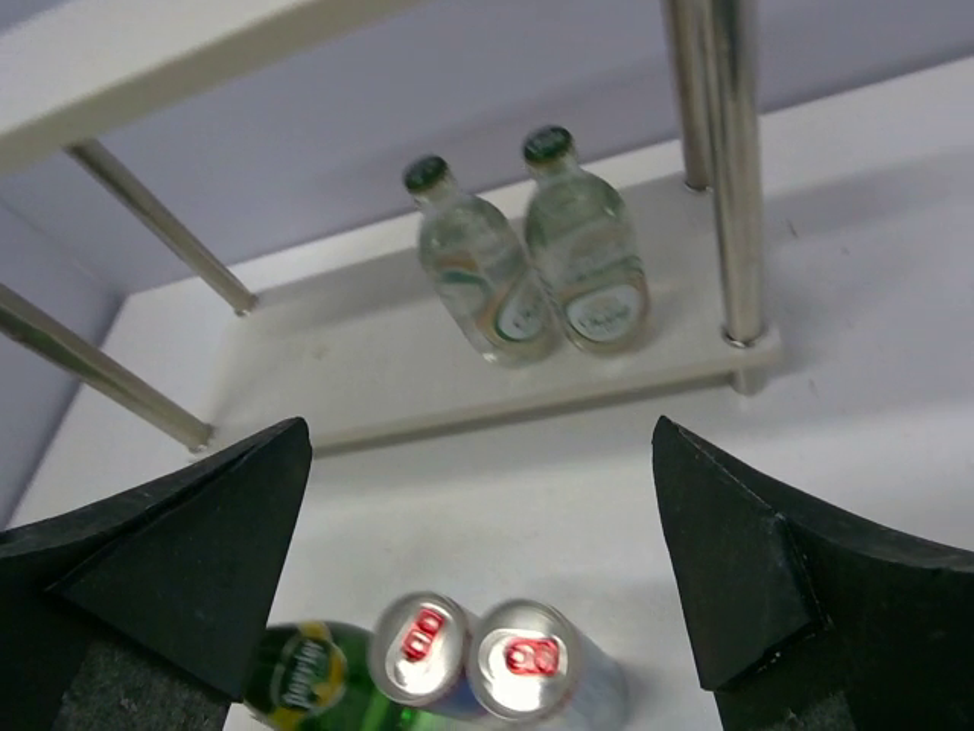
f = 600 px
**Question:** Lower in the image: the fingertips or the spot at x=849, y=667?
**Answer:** the spot at x=849, y=667

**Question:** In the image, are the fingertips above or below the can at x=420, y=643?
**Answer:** above

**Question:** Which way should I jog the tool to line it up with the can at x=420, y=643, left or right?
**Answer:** left

